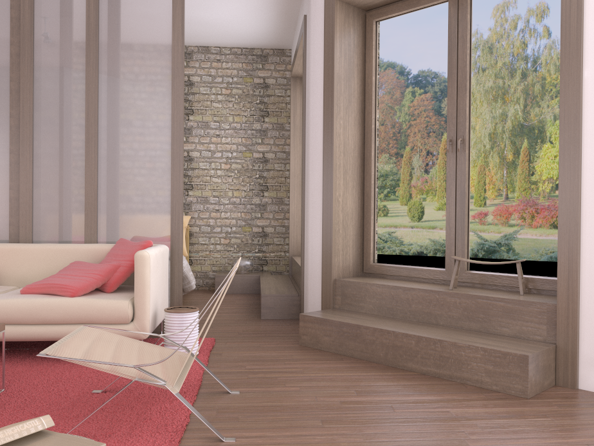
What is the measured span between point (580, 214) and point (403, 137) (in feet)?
5.51

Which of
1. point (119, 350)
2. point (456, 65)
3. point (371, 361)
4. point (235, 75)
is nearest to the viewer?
point (119, 350)

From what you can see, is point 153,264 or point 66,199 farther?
point 66,199

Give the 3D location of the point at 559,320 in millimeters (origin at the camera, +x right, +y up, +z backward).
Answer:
(1553, -574, -3344)

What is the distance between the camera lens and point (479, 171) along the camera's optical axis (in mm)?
4142

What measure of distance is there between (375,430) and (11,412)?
5.80ft

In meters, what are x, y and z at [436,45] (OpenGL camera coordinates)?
(1.08, 1.37, -4.39)

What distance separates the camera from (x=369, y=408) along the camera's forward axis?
9.66 ft

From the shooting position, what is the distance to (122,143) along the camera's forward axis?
4776mm

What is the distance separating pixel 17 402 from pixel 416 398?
210cm

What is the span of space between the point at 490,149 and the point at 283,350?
2096 mm

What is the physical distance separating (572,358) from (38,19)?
15.5ft

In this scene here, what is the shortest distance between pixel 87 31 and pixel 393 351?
3532 millimetres

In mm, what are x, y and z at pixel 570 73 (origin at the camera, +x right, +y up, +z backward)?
(1598, 871, -3297)

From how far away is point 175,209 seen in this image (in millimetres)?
4801

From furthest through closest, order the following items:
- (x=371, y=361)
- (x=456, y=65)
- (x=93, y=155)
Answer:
1. (x=93, y=155)
2. (x=456, y=65)
3. (x=371, y=361)

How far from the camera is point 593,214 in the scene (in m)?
3.23

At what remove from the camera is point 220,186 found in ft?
25.1

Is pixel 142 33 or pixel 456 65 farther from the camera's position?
pixel 142 33

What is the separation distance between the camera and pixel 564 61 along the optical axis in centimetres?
332

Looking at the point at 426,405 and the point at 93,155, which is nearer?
the point at 426,405

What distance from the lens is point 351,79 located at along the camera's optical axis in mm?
4778

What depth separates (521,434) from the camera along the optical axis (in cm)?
259
